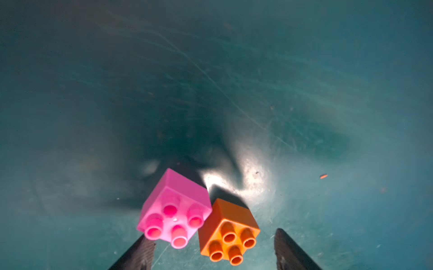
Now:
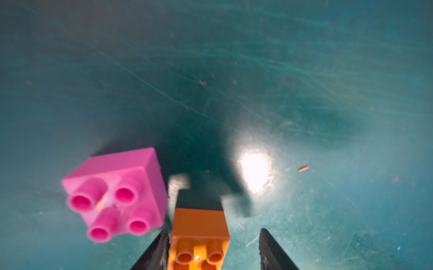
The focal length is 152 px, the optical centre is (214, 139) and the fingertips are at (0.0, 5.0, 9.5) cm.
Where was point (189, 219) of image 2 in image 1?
[230, 209]
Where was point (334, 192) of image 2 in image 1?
[340, 196]
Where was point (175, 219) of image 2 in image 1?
[220, 206]
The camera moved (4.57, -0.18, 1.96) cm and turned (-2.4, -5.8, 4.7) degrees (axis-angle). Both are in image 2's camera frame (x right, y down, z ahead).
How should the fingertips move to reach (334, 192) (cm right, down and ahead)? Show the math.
Same point in image 1: (340, 196)
Lens distortion: small
Without the rotation = (340, 196) rotated by (2.4, 5.8, -4.7) degrees = (371, 182)
Parallax in x = 371 - 334 = 37 px
Pixels from centre = 371 - 214 = 157 px
Depth = (focal length * move right - pixels from centre * move ahead) / parallax = (152 * 4.57 - 157 * 1.96) / 37 = (694.64 - 307.72) / 37 = 386.92 / 37 = 10.5 cm
Right of the camera ≈ 8.3 cm
Down from the camera ≈ 3.4 cm
From the fingertips = (right, down, depth) - fingertips = (8.3, 3.4, 10.5) - (0.0, 5.0, 9.5) = (8.3, -1.6, 1.0) cm
Would closing now pinch that exact spot? no
